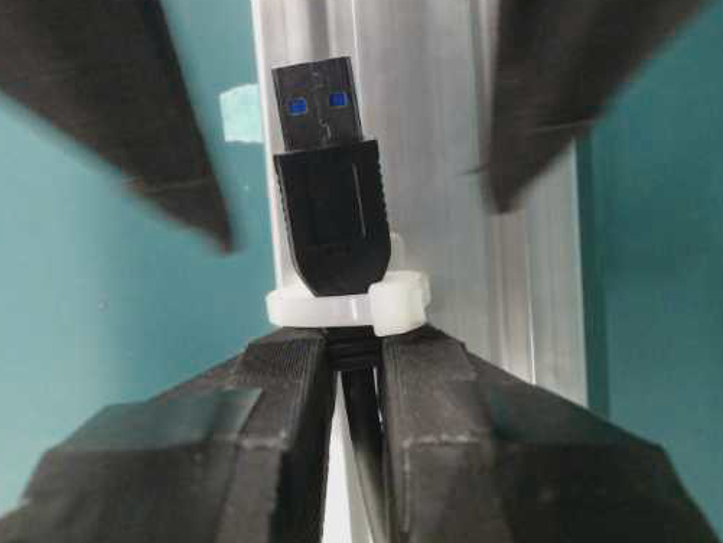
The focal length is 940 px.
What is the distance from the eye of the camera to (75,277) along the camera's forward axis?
0.694 ft

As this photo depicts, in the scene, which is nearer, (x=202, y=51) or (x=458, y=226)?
(x=458, y=226)

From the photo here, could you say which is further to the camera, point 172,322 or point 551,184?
point 172,322

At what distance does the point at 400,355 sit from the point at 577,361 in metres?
0.070

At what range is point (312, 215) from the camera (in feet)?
0.478

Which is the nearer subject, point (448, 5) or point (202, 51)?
point (448, 5)

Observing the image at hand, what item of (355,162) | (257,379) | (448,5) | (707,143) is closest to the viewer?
(257,379)

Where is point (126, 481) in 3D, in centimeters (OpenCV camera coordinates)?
(-1.9, 1.7, 7.6)

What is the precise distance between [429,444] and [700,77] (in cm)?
15.0

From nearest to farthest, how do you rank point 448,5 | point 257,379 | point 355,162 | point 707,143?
point 257,379
point 355,162
point 448,5
point 707,143

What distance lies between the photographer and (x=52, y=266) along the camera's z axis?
0.693 ft

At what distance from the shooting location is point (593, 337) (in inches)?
8.29

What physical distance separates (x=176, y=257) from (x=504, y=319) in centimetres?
7.5

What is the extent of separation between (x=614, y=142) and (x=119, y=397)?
0.410 ft

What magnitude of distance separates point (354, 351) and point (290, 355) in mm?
30

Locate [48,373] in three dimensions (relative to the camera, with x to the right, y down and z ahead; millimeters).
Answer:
(-71, 23, 213)

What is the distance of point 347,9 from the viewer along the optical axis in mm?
183

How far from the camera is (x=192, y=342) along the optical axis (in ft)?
0.696

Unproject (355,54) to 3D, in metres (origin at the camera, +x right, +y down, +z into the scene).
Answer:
(-0.001, -0.042, 0.183)

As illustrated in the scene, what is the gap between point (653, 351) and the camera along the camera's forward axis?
21.1cm

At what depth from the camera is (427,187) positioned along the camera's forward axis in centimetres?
18.4

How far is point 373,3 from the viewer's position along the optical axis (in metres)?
0.183
